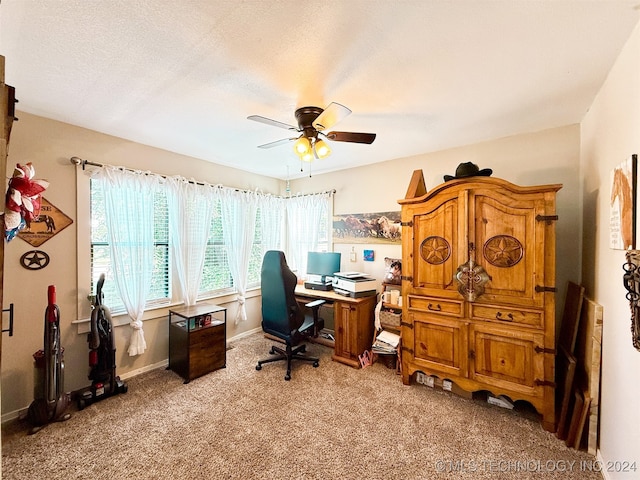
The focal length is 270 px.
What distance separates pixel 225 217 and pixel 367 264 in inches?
78.8

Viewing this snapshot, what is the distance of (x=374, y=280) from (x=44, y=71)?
3287mm

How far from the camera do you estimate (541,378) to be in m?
2.09

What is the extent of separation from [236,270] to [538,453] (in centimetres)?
340

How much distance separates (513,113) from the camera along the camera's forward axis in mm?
2289

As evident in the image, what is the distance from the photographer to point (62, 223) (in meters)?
2.42

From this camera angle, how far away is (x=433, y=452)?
1.86 meters

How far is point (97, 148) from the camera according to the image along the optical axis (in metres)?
2.62

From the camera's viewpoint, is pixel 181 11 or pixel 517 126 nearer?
pixel 181 11

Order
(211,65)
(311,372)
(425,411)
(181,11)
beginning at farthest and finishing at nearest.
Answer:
(311,372) → (425,411) → (211,65) → (181,11)

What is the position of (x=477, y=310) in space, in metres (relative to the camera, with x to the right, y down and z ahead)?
(1.33, 0.60, 2.32)

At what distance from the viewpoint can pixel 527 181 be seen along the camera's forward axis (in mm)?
2711

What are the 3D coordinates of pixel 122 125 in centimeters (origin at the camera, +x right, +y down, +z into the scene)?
(-180, -105, 250)

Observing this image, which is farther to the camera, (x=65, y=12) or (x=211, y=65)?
(x=211, y=65)

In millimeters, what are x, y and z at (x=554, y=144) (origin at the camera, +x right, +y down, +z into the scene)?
(2201, -897, 2570)

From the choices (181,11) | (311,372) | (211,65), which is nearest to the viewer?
(181,11)

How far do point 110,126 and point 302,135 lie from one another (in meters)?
1.85

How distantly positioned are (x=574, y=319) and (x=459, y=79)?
2095mm

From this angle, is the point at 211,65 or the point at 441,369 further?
the point at 441,369

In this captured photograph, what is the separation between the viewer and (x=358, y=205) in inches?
150

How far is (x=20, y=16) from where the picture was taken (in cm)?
133

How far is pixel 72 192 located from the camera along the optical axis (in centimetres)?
247

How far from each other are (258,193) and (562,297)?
375 cm
